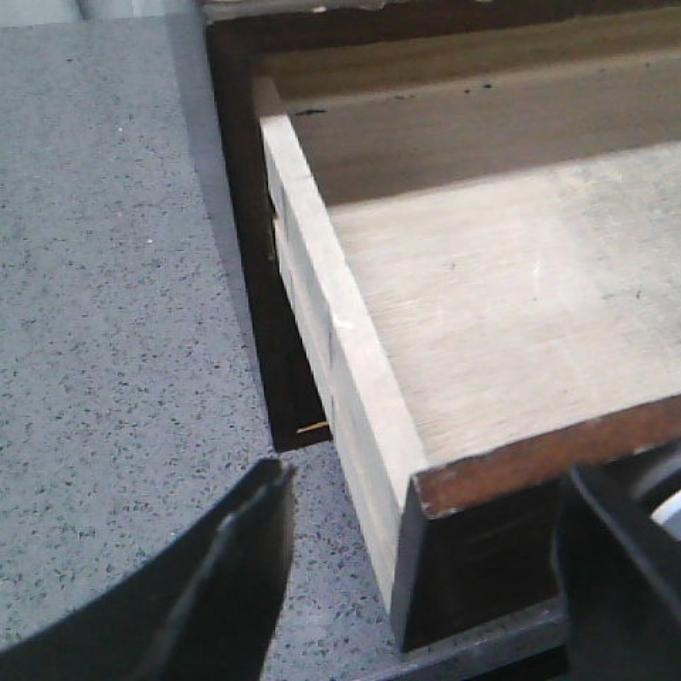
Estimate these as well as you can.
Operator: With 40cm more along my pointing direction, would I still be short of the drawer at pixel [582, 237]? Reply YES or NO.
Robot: NO
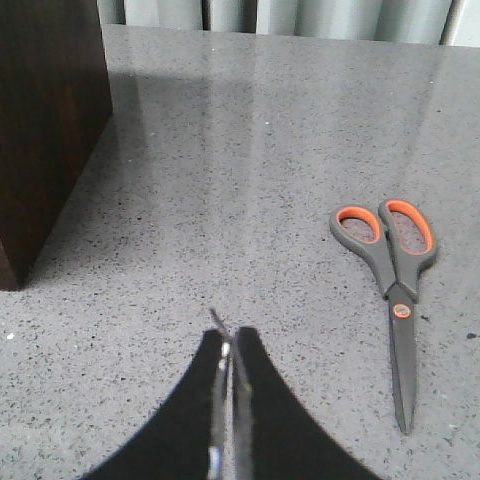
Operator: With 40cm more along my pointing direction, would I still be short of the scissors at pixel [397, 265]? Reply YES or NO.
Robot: NO
